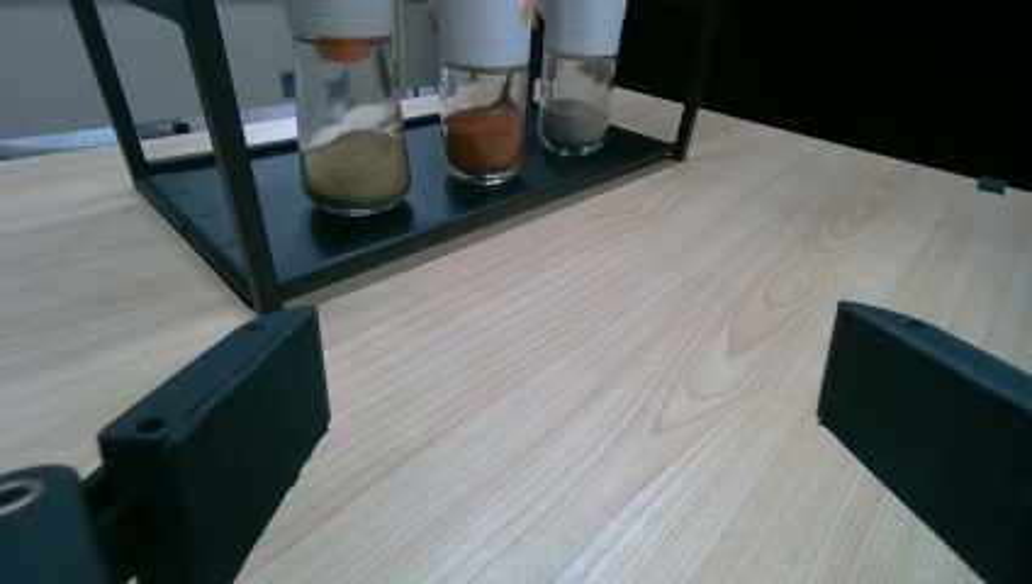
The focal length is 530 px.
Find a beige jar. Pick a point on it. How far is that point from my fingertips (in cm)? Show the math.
Where the fingertips would meet: pixel (560, 328), depth ≈ 11.4 cm
Beige jar: pixel (356, 147), depth ≈ 31.6 cm
Ahead = object depth − fingertip depth = 31.6 − 11.4 = 20.2 cm
Right of the fingertips ≈ -10.5 cm
Down from the fingertips ≈ -9.5 cm
Distance = √(ahead² + right² + down²) = √(20.2² + (-10.5)² + (-9.5)²) = 24.7 cm
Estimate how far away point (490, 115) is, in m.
0.379
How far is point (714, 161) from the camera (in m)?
0.523
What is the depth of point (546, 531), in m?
0.185
